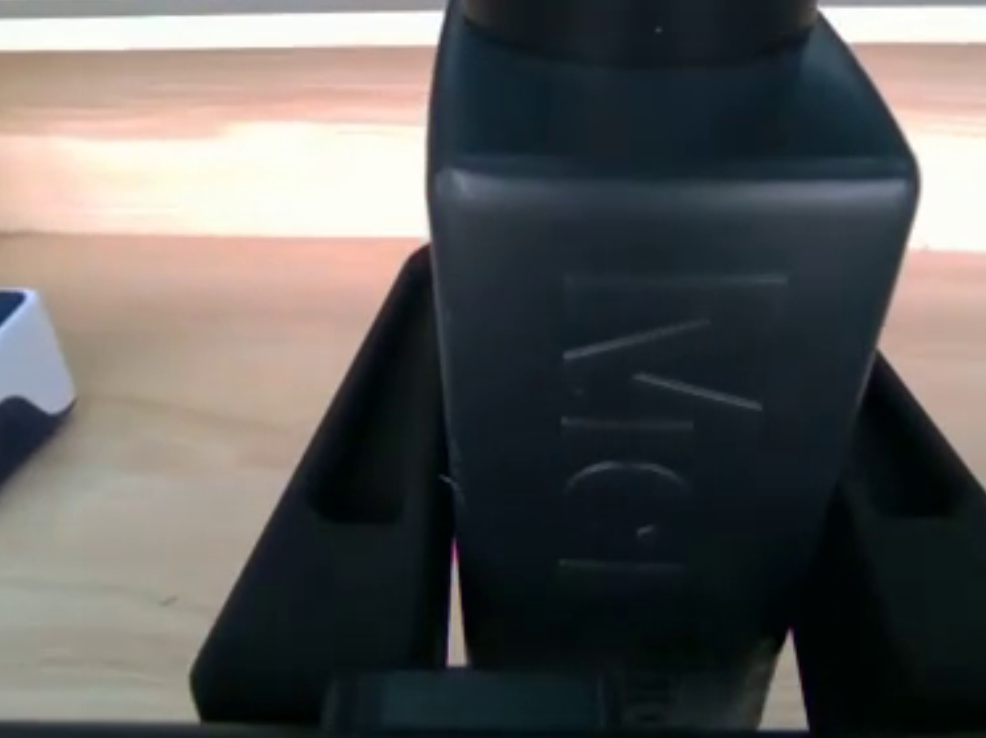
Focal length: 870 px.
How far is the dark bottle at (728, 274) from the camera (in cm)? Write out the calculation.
Real size ≈ 3.4 cm
Edges: (436, 274), (895, 274)
Size in pixels = 895 - 436 = 459 px
Depth = focal length · real size / size in pixels = 870 · 3.4 / 459 = 6.4 cm
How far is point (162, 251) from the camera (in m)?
0.601
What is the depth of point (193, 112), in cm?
56.8
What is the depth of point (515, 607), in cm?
8.5
